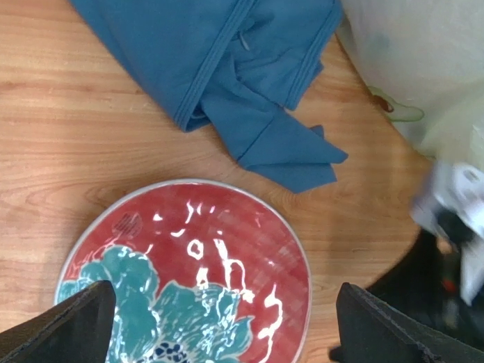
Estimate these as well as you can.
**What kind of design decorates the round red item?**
A pale blue floral design

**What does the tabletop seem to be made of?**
The tabletop seems to be made of wood.

**How far are the pincers' tips from the plate at pixel 225,294? Use cm. Just the number.**
24.9

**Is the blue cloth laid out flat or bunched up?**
Folded and bunched up

